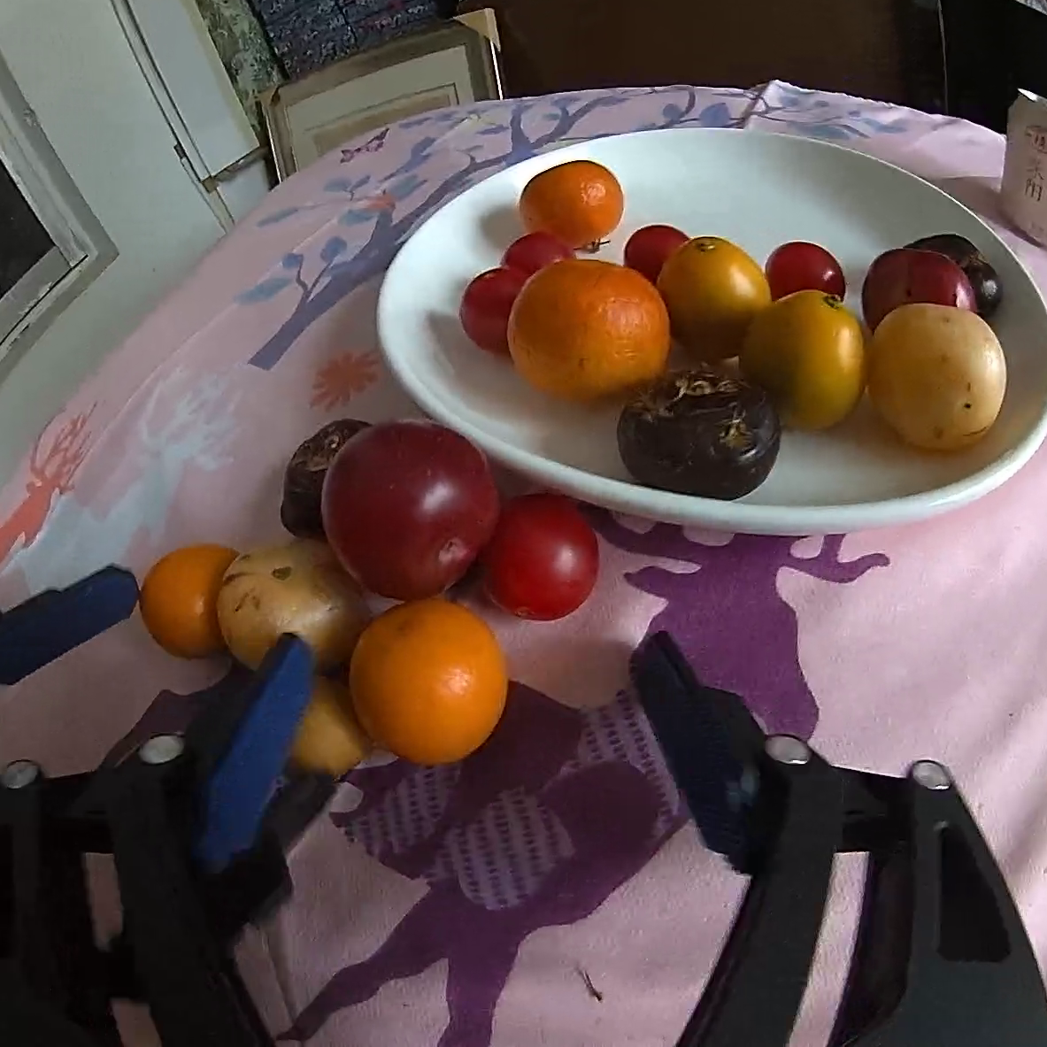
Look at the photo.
[request] Would pushing the tomato at pixel x=541, y=557 toward the potato send it rightward in this image? Answer in JSON.
[reply] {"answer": "no"}
[request] Which way should the camera pan to push the white plate at pixel x=757, y=161 further from the centre of the view, left or right? Answer in JSON.
[reply] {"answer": "left"}
[request] After flipping this image so left swaps with right, is the potato on the right or left? Answer in JSON.
[reply] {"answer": "right"}
